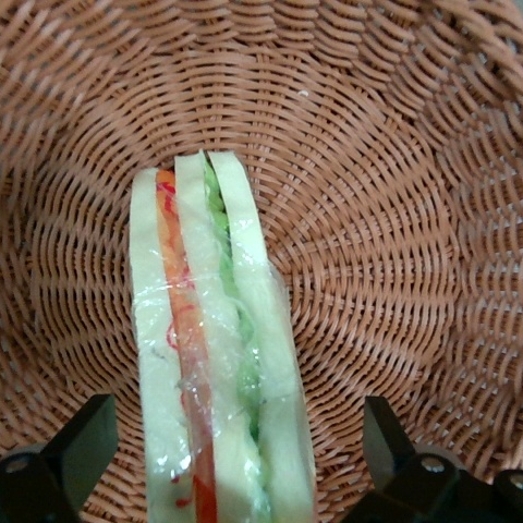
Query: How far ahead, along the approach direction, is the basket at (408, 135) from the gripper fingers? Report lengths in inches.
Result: That'd be 1.8 inches.
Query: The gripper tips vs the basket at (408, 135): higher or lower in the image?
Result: The gripper tips are lower in the image.
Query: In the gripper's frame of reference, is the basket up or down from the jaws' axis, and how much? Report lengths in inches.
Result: Should be 4.2 inches up.
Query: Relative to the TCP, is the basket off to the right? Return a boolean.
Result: true
